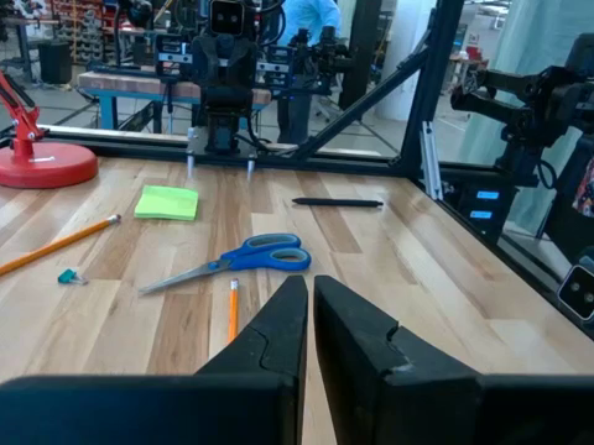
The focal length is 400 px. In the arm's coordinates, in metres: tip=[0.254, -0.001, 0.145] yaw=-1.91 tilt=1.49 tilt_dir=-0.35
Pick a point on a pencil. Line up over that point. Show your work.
Pencil: at (234, 307)
Going straight down, the gripper lands: below the picture
Gap right in the picture ≈ -0.035 m
Gap up in the picture ≈ 0.208 m
Picture right, in the arm's axes = (cos(yaw), sin(yaw)) = (cos(-1.91), sin(-1.91)) = (-0.333, -0.943)
Picture up, in the arm's axes = (-sin(yaw), cos(yaw)) = (0.943, -0.333)
Move = gap right × picture right + gap up × picture up = -0.035 × (-0.333, -0.943) + 0.208 × (0.943, -0.333) = (0.208, -0.036) m
Goal = tip + move = (0.254, -0.001) + (0.208, -0.036) = (0.462, -0.037) m
Length of the move = √(0.208² + (-0.036)²) = 0.211 m
Lined up before the move (within 0.02 m)? 0.211 ≥ 0.02, so no
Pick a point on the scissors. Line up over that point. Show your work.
Scissors: at (241, 261)
Going straight down, the gripper lands: below the picture
Gap right in the picture ≈ -0.036 m
Gap up in the picture ≈ 0.282 m
Picture right, in the arm's axes = (cos(yaw), sin(yaw)) = (cos(-1.91), sin(-1.91)) = (-0.333, -0.943)
Picture up, in the arm's axes = (-sin(yaw), cos(yaw)) = (0.943, -0.333)
Move = gap right × picture right + gap up × picture up = -0.036 × (-0.333, -0.943) + 0.282 × (0.943, -0.333) = (0.278, -0.060) m
Goal = tip + move = (0.254, -0.001) + (0.278, -0.060) = (0.532, -0.061) m
Length of the move = √(0.278² + (-0.060)²) = 0.284 m
Lined up before the move (within 0.02 m)? 0.284 ≥ 0.02, so no
